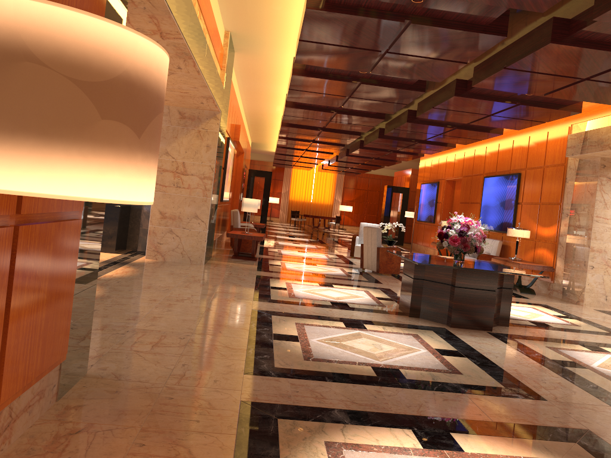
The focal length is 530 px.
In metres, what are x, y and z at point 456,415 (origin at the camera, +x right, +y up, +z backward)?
(0.99, -1.36, -3.47)

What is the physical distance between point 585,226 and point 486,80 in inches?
166

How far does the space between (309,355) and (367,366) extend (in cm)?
50

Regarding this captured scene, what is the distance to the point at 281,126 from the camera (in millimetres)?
14186

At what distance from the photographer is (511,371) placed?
185 inches

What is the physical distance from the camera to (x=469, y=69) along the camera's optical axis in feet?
32.8

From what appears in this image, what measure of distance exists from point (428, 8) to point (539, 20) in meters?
2.86

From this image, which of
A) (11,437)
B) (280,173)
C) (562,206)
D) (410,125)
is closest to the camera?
(11,437)

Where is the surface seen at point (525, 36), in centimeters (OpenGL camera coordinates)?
(261, 203, -625)

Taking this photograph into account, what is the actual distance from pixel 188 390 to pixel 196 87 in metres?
5.06

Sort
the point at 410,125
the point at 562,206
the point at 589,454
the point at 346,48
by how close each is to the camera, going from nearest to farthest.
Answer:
the point at 589,454, the point at 346,48, the point at 562,206, the point at 410,125

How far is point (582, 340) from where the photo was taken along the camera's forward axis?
643 centimetres

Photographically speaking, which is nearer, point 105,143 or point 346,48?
point 105,143

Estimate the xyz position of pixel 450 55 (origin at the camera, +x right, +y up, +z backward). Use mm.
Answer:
(1773, 1864, -6451)

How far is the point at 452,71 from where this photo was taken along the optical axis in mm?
7159

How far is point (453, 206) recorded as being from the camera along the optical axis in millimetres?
17773

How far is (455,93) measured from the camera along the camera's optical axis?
28.0ft

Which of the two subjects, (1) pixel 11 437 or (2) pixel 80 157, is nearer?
(2) pixel 80 157

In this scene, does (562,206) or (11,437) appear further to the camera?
(562,206)

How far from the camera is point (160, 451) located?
255cm

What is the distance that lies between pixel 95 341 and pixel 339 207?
96.3ft

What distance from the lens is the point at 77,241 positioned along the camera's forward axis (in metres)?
2.90

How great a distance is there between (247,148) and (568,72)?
17254 mm
